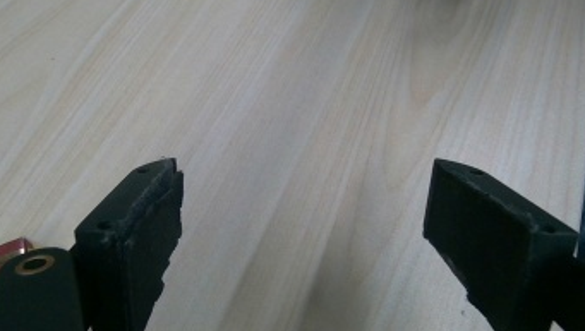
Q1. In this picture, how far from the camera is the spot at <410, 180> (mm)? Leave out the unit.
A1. 151

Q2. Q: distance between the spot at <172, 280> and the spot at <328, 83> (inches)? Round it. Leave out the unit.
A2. 4

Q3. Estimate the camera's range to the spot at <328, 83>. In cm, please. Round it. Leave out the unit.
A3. 17

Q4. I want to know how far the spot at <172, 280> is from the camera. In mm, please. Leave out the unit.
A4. 134

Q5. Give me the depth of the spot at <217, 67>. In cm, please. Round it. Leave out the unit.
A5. 17

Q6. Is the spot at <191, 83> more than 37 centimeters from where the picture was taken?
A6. no

